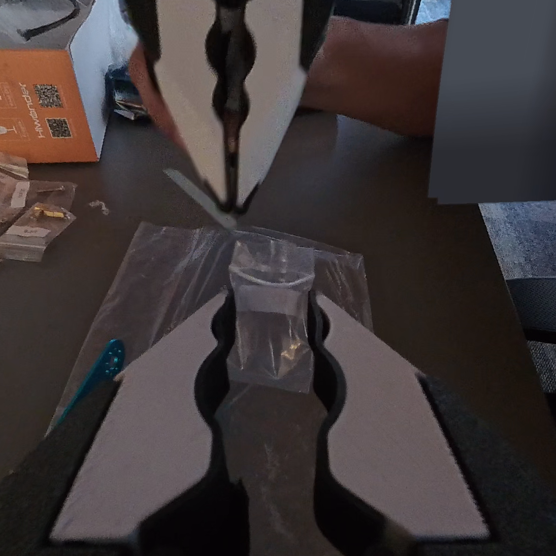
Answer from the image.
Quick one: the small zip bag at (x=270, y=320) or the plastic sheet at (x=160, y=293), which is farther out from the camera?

plastic sheet

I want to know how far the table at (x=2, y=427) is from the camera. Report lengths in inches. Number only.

7.7

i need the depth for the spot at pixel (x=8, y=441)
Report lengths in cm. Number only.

19.1

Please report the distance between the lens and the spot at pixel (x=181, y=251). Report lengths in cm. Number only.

30.5

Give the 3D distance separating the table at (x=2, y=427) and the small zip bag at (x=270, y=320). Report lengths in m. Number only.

0.155

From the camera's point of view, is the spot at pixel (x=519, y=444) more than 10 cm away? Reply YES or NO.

YES.

